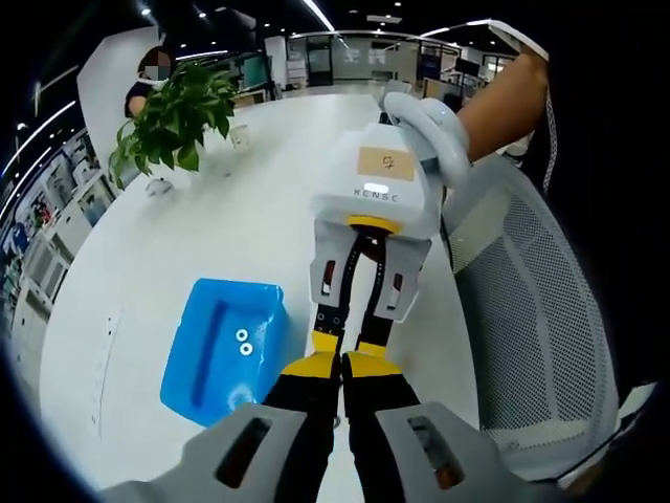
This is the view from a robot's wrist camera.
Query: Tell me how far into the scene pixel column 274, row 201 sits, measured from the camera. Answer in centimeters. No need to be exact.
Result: 42
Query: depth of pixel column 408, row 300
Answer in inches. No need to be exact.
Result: 6
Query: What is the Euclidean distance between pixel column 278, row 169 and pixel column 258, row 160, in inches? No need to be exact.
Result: 4
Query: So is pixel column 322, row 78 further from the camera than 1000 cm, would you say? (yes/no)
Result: No.
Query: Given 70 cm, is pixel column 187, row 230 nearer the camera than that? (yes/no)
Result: Yes.
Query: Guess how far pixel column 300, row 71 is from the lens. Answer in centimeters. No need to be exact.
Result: 426
